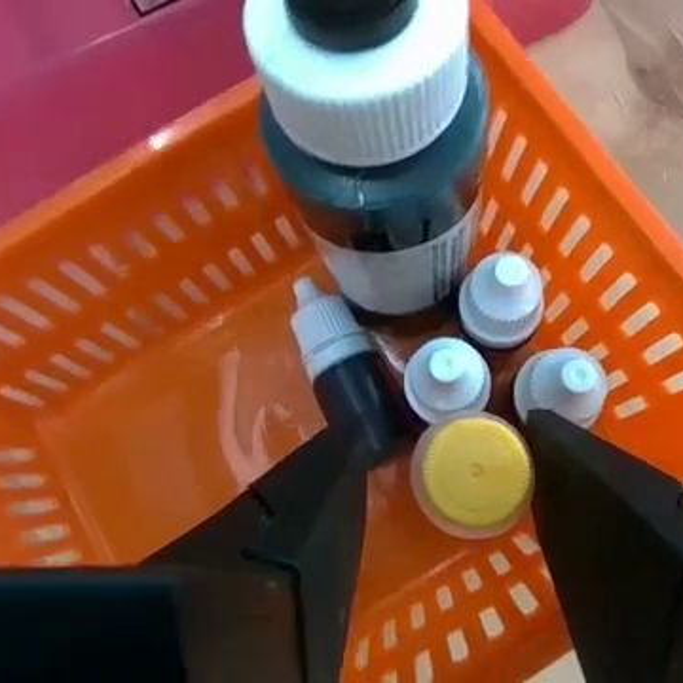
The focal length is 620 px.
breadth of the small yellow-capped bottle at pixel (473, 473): 17 millimeters
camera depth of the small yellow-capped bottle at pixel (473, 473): 89 millimeters
